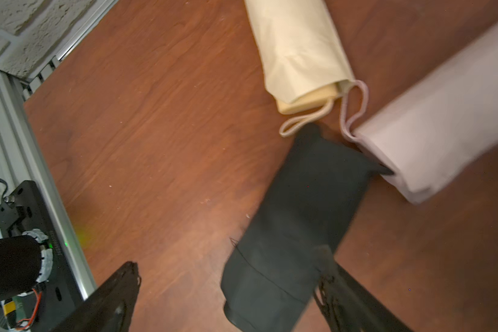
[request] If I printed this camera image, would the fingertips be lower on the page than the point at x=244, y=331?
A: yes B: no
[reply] B
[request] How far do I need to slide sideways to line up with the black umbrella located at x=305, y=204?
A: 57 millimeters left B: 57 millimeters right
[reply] B
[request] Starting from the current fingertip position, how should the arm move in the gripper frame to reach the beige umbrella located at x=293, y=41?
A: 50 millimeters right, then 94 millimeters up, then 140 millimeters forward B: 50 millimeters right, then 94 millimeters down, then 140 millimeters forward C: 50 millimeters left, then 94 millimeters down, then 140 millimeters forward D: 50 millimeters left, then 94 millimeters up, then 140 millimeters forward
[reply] A
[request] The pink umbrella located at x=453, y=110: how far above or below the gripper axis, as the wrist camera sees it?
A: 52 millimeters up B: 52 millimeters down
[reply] A
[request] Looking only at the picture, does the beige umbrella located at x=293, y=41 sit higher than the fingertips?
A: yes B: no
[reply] A
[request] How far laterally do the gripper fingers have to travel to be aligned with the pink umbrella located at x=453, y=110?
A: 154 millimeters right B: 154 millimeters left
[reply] A
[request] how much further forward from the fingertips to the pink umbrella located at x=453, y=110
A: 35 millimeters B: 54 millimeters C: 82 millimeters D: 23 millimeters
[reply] C
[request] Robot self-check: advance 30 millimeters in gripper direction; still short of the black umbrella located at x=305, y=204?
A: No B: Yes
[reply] B
